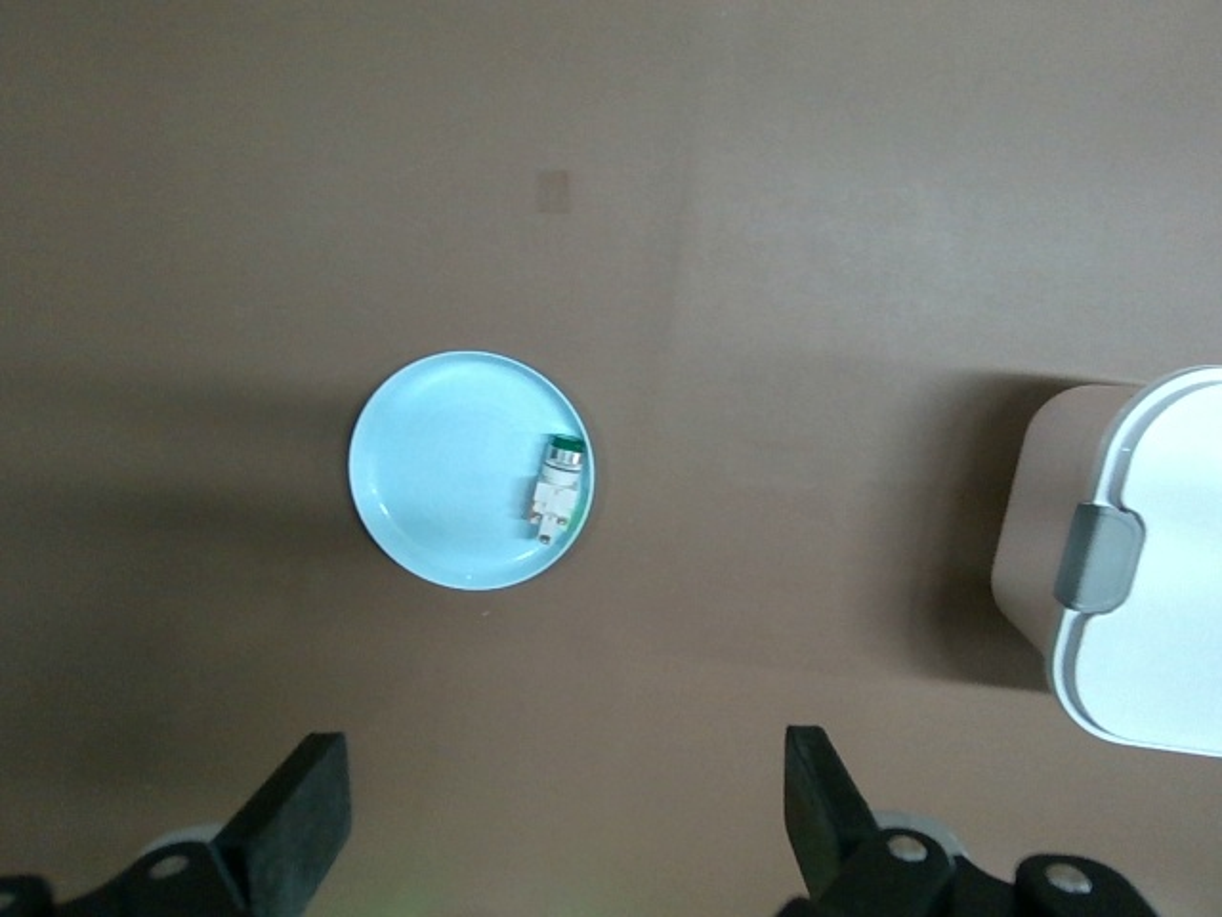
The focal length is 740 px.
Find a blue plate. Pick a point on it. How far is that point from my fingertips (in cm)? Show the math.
Where the fingertips would meet: pixel (570, 746), depth ≈ 16.4 cm
Blue plate: pixel (442, 459), depth ≈ 57.3 cm
Ahead = object depth - fingertip depth = 57.3 - 16.4 = 40.9 cm
Right of the fingertips ≈ -12.5 cm
Down from the fingertips ≈ -6.8 cm
Distance = √(ahead² + right² + down²) = √(40.9² + (-12.5)² + (-6.8)²) = 43.3 cm
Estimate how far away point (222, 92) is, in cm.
52.1
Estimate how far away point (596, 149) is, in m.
0.530
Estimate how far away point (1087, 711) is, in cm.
45.6
